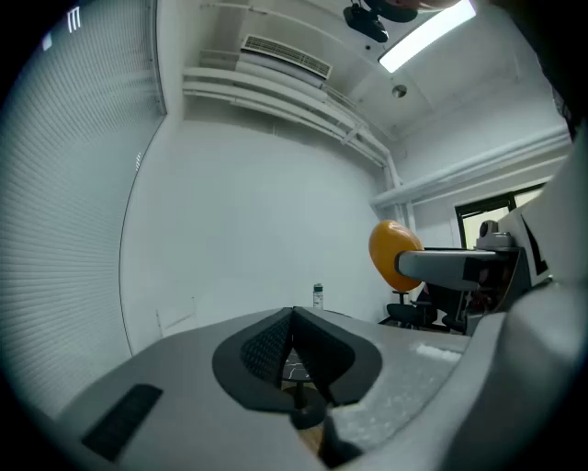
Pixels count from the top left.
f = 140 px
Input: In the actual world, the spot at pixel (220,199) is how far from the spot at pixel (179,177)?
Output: 46.1 cm
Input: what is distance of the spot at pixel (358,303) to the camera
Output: 168.1 cm
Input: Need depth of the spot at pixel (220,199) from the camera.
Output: 115.3 cm
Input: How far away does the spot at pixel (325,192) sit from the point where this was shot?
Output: 171.7 cm
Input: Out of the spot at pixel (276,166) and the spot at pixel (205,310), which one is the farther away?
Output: the spot at pixel (276,166)
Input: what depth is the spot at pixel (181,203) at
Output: 98.6 cm
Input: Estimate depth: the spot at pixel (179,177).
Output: 100.0 cm
